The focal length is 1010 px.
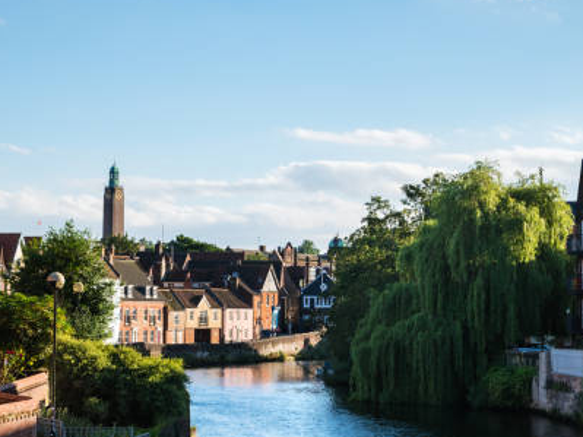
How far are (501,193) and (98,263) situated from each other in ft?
77.3

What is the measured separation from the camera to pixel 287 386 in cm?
7180

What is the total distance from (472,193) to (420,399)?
1218cm

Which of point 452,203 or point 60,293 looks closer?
point 60,293

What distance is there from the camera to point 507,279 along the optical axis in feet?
183

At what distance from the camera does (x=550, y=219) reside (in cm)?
5891

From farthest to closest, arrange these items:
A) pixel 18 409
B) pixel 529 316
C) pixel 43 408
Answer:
pixel 529 316 → pixel 43 408 → pixel 18 409

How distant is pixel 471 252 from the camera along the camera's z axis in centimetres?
5681

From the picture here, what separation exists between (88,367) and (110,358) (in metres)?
1.01

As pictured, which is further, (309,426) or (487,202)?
(487,202)

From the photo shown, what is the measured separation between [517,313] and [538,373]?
379 cm

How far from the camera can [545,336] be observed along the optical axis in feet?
186

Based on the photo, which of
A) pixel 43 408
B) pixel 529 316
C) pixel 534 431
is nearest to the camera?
pixel 43 408

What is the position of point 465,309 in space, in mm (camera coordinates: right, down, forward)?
(9732, 5071, 56356)

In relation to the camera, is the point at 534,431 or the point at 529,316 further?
the point at 529,316

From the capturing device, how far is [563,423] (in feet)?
165

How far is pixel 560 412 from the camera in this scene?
5120cm

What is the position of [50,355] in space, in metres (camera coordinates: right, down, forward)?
(-9.35, 5.33, 39.02)

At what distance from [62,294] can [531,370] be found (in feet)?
82.3

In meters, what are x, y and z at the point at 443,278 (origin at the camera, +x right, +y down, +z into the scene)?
(8.64, 3.41, 57.27)

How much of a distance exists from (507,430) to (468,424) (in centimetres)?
218

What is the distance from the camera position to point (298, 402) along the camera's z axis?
60.1m

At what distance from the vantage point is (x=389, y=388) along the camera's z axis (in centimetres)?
5557
